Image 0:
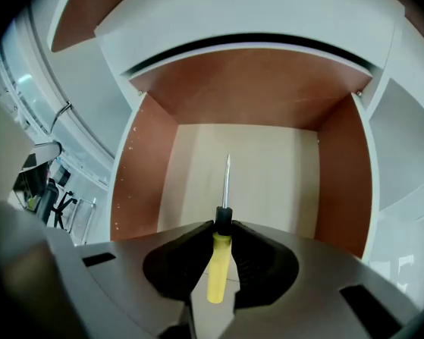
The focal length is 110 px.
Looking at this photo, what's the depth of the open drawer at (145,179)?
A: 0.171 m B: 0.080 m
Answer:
A: 0.171 m
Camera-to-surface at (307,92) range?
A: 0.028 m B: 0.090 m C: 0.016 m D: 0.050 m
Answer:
B: 0.090 m
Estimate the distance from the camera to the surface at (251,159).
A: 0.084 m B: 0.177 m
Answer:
B: 0.177 m
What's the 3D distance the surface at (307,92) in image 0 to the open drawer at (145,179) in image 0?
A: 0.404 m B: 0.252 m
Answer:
B: 0.252 m
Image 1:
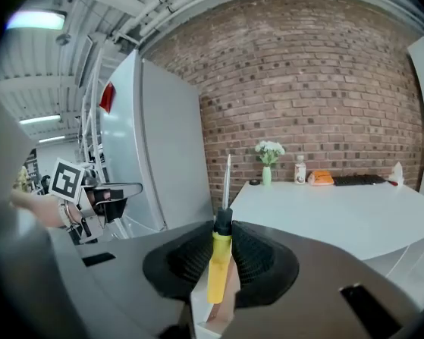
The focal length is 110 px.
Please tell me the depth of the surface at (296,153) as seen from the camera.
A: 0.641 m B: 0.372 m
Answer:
A: 0.641 m
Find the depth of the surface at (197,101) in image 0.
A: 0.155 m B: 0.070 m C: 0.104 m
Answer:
A: 0.155 m
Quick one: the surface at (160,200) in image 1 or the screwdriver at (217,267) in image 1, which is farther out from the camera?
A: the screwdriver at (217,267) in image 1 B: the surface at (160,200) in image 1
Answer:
B: the surface at (160,200) in image 1
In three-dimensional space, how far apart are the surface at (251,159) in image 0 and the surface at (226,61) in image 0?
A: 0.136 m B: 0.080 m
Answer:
A: 0.136 m
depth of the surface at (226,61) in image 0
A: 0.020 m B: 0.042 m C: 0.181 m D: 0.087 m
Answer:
D: 0.087 m
